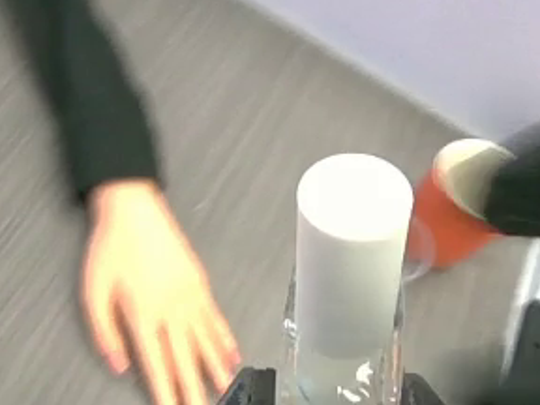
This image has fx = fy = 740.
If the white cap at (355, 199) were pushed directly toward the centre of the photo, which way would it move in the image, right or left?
left
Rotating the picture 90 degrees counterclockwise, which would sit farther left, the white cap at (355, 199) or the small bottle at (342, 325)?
the white cap
